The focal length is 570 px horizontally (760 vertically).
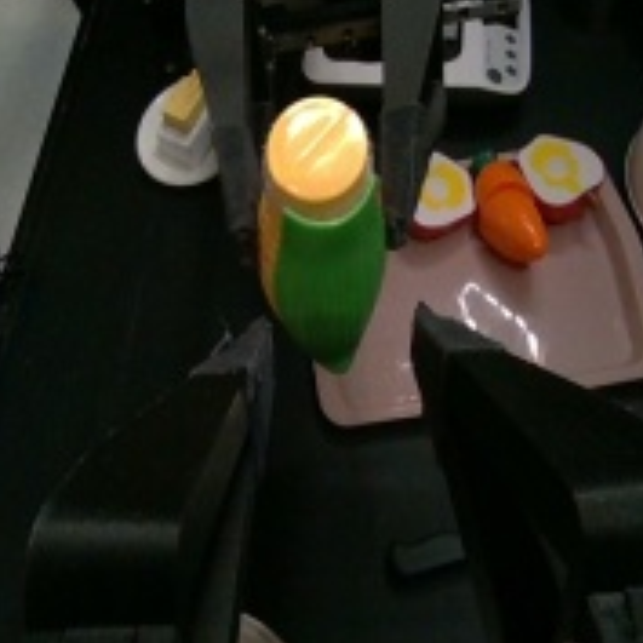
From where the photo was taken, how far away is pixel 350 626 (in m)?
0.29

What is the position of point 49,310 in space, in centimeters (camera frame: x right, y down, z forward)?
(-19.3, -0.6, 40.2)

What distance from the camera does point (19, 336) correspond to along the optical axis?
0.40 m

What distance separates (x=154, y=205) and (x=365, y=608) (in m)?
0.27

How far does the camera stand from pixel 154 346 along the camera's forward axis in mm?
379

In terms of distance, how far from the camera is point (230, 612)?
107 millimetres

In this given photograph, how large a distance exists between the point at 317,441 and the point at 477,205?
154 mm

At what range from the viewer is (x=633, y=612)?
7.2cm

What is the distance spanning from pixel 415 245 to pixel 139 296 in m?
0.19

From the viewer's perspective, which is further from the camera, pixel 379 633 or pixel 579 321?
pixel 579 321

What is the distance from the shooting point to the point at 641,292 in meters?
0.34

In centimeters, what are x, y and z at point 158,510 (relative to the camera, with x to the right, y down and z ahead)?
(-2.1, 1.8, 7.6)

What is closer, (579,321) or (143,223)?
(579,321)

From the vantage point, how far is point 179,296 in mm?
395

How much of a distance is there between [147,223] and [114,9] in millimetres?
242

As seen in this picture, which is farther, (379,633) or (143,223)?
(143,223)

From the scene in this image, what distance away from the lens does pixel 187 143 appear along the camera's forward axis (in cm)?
42.9

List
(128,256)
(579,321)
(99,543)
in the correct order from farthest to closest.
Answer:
(128,256) > (579,321) > (99,543)

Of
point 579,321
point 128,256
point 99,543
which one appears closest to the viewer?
point 99,543

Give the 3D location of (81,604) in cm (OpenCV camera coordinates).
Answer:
(-3.0, 2.6, 7.2)

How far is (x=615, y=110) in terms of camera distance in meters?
0.41

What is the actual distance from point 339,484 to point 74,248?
0.24 m
